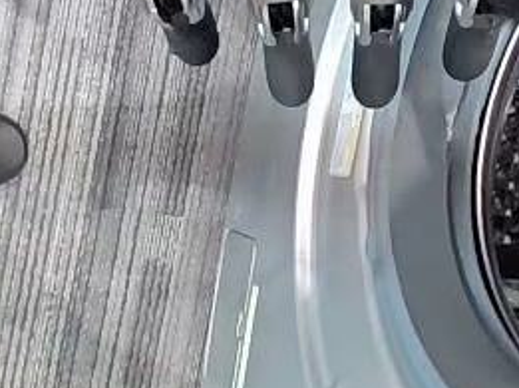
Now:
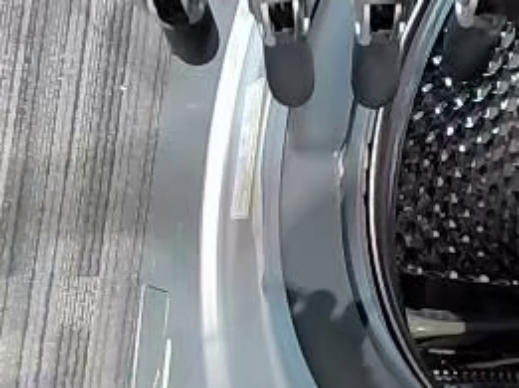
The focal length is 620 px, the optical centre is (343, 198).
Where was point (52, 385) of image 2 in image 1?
[136, 315]
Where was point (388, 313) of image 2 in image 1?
[491, 284]
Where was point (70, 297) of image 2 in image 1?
[156, 234]
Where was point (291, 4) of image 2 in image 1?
on the gripper
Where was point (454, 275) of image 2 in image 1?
out of view
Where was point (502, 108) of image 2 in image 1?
out of view
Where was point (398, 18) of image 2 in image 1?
on the gripper
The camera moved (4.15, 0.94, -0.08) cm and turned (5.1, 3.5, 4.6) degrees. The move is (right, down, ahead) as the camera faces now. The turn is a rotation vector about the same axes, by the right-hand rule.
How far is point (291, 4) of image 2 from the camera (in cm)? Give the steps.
Match in image 1: it moves with the camera, so can't triangulate
Depth ~ 15.1 cm
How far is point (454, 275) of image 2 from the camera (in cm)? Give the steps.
Match in image 1: out of view, so can't triangulate
Depth ~ 55.0 cm
